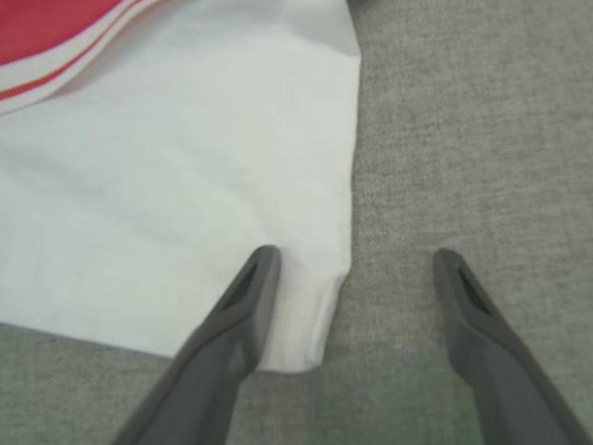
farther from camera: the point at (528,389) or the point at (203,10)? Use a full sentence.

Between the point at (528,389) and the point at (203,10), the object deeper in the scene is the point at (203,10).

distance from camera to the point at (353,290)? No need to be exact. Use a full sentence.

The distance from the camera to the point at (353,290) is 4 inches.

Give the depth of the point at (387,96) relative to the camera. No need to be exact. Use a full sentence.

The point at (387,96) sits 4 inches from the camera.

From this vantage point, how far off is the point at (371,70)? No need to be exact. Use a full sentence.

From where the picture was taken, the point at (371,70) is about 4 inches away.

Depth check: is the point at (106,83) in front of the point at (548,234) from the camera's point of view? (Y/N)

N

